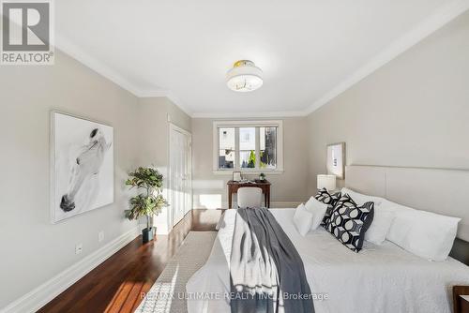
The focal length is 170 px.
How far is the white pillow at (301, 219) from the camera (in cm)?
196.6
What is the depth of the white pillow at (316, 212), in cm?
201.4
